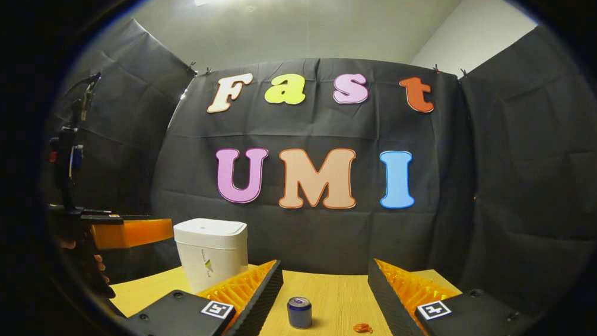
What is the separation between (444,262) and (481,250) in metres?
0.238

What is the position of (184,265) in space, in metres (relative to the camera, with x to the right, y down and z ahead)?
(-0.374, 0.319, 0.459)

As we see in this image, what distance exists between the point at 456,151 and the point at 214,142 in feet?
4.448

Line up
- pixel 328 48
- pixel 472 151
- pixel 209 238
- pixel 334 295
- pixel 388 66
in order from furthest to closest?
1. pixel 328 48
2. pixel 388 66
3. pixel 472 151
4. pixel 334 295
5. pixel 209 238

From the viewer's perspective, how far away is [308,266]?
0.819 m

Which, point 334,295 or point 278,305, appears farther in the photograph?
point 334,295

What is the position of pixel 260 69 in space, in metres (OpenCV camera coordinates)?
(-0.277, -0.756, 1.154)

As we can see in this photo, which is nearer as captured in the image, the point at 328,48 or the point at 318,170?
the point at 318,170

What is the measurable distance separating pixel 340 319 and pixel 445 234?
0.720 meters

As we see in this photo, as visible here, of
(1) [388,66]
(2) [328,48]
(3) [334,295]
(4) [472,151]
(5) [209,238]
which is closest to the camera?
(5) [209,238]

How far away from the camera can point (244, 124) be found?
1.047 metres

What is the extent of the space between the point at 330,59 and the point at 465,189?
1.238 m

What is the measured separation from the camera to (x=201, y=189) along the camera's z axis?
0.978m

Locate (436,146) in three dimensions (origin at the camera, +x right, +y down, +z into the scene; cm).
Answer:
(72.6, -15.9, 85.7)

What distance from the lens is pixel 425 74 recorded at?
1016 millimetres

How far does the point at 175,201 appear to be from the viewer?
0.962 m

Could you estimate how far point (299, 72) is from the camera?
43.55 inches

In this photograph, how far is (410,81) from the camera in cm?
101.1

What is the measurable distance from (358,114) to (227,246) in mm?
927

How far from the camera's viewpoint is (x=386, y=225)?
80.1 cm

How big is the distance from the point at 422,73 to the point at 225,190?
152.0 centimetres

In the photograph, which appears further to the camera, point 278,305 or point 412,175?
point 412,175

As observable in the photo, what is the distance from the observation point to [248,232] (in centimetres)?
91.2
